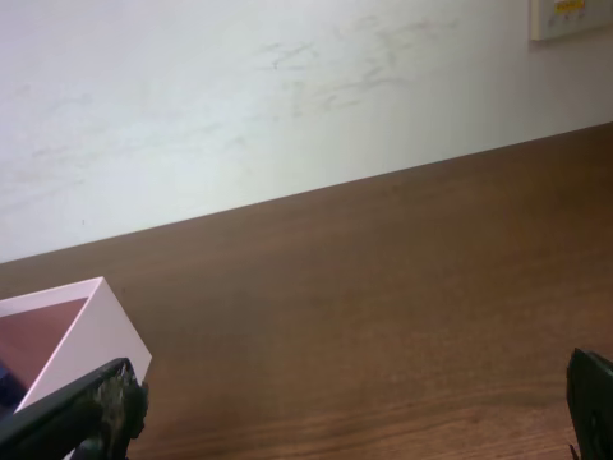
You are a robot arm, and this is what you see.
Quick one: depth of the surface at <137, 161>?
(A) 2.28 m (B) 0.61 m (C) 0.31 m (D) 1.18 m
B
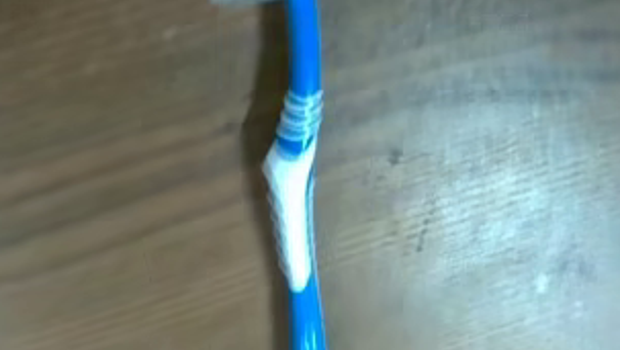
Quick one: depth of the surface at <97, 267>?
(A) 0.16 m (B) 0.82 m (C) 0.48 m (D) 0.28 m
A
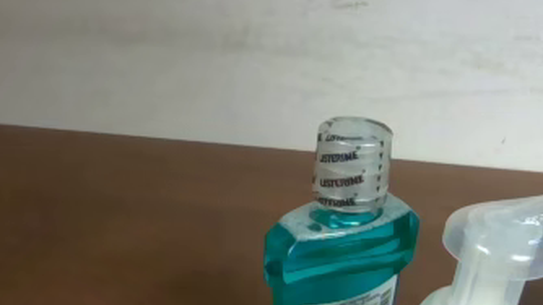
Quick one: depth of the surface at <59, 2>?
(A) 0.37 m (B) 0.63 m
B
